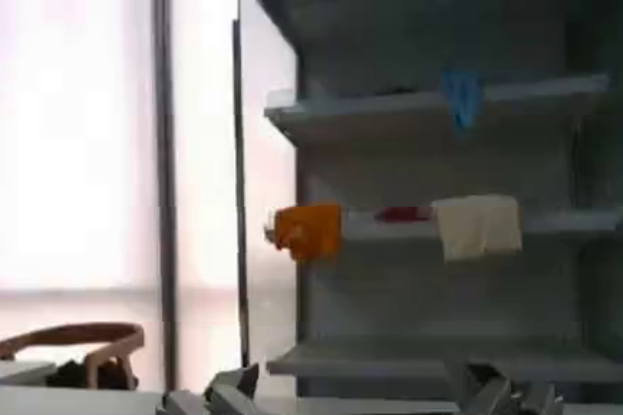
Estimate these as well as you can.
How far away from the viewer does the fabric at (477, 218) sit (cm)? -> Depth: 118.3cm.
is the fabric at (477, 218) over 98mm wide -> yes
